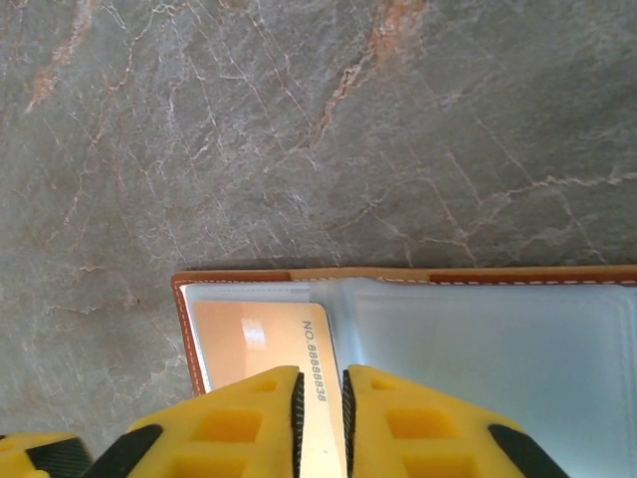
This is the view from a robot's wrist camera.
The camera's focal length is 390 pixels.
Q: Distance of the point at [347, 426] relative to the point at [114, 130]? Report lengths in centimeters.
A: Around 13.6 centimeters
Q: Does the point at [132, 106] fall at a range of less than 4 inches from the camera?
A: Nope
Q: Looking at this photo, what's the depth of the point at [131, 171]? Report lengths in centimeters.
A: Around 15.1 centimeters
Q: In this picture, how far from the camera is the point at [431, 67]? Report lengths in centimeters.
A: Around 8.5 centimeters
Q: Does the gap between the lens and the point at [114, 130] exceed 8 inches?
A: Nope
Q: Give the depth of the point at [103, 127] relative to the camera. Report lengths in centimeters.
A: Around 15.4 centimeters
